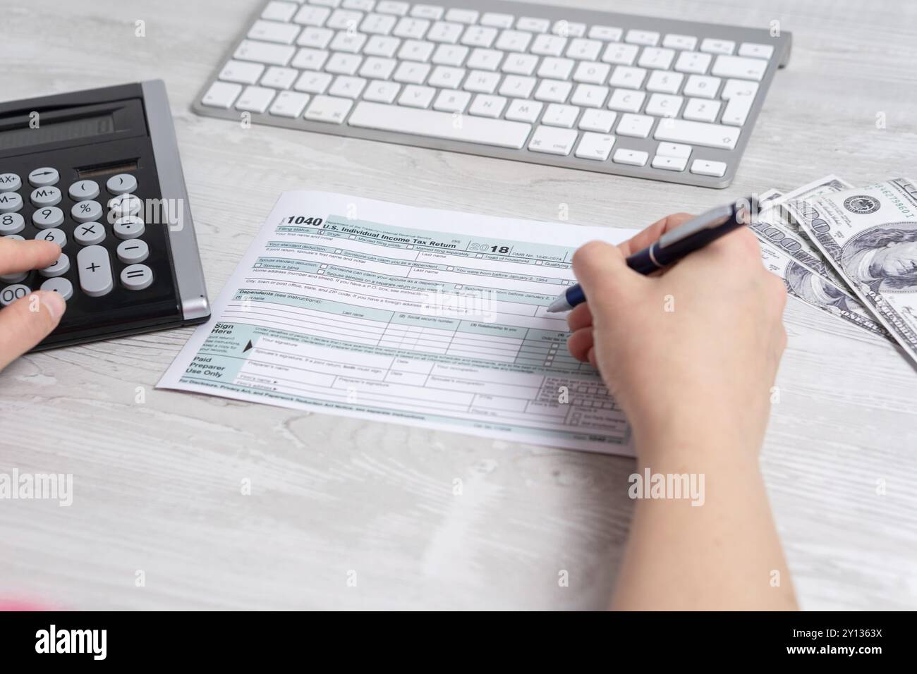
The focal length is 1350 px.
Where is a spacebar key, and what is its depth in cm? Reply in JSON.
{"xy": [439, 125], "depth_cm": 71.9}
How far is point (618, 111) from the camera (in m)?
0.708
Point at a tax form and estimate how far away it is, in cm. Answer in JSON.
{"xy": [404, 323], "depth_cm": 61.6}
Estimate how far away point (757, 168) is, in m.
0.691
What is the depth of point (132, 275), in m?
0.619
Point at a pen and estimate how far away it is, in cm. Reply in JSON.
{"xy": [672, 244], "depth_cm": 56.3}
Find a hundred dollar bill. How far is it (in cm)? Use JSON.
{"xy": [817, 290], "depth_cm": 62.7}
